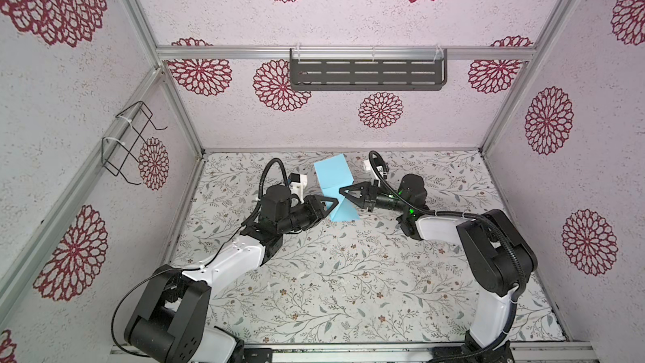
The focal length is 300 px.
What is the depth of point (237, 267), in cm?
55.2
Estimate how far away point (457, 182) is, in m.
1.141
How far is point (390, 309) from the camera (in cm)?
84.4
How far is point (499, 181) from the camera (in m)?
1.206
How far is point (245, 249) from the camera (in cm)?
58.8
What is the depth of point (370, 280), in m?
0.897
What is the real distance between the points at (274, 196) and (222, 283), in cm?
21.3
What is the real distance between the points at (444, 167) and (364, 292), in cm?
59.9
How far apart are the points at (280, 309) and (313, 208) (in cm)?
32.8
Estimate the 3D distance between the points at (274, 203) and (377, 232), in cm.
46.8
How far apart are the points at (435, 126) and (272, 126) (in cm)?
65.2
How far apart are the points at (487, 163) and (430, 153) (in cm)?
25.1
